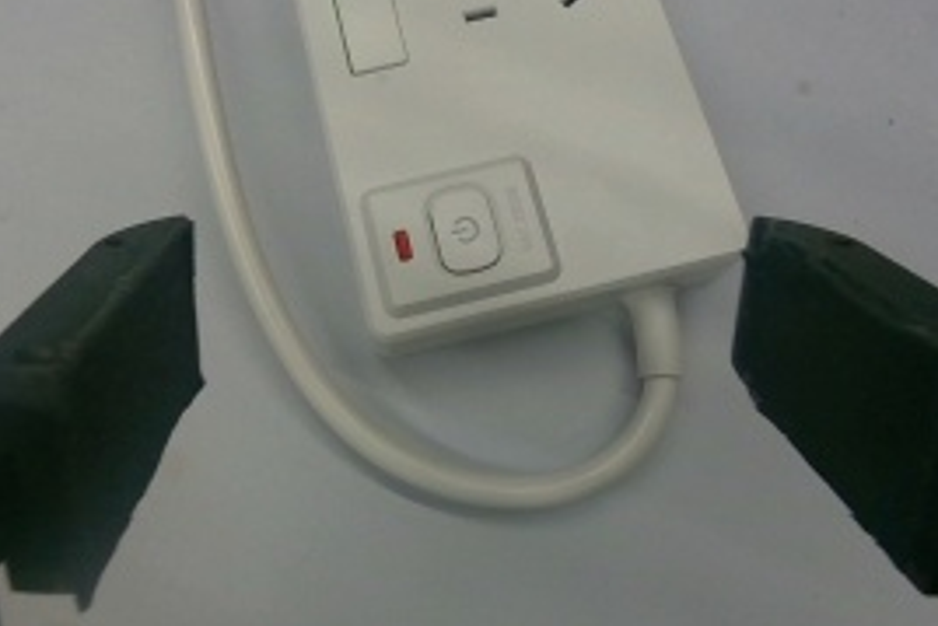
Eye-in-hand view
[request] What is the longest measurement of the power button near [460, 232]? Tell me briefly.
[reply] Judging from the image, the power button near [460, 232] is about 1.7 cm long.
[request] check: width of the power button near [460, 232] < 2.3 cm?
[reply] yes
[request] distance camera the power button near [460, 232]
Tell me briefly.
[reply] The camera sees the power button near [460, 232] at a depth of 16.2 cm.
